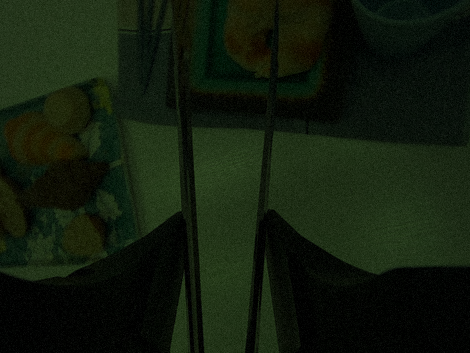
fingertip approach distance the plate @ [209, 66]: 235 mm
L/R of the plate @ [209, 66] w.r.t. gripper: Left
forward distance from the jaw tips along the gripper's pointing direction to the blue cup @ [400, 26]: 110 mm
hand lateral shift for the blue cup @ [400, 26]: Right: 110 mm
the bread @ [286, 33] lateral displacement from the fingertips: Right: 55 mm
